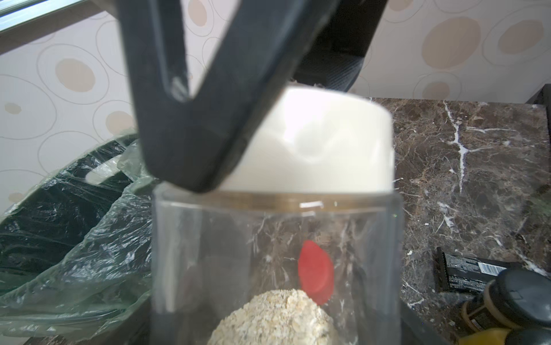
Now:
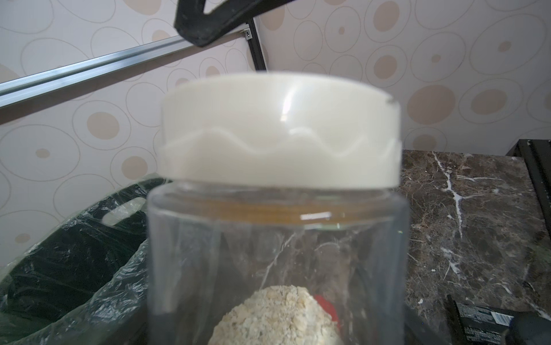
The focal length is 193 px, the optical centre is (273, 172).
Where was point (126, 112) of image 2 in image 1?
[99, 60]
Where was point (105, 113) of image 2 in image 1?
[75, 60]
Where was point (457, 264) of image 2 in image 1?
[452, 218]
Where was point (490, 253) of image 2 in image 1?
[487, 207]
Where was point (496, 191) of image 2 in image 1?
[507, 143]
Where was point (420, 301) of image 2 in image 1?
[409, 252]
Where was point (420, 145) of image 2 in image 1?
[430, 94]
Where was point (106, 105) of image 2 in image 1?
[74, 51]
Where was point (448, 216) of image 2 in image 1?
[450, 171]
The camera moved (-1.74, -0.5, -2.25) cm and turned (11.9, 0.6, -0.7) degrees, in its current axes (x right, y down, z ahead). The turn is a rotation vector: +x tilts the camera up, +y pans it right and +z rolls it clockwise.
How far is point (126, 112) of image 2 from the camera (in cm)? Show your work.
Match in image 1: (99, 60)
Lens distortion: small, but non-square pixels can throw off triangulation
Estimated depth ≈ 47.8 cm
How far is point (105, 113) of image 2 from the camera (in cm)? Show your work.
Match in image 1: (75, 60)
Lens distortion: small, but non-square pixels can throw off triangulation
Estimated depth ≈ 44.9 cm
